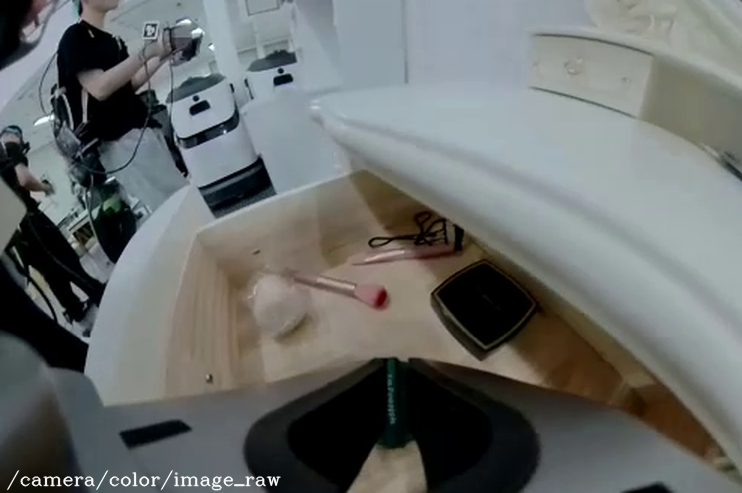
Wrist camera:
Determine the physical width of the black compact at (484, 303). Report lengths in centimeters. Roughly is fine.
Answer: 6
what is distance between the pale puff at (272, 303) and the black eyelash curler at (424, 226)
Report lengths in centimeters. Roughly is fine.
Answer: 16
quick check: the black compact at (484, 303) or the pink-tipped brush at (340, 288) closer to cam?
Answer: black compact
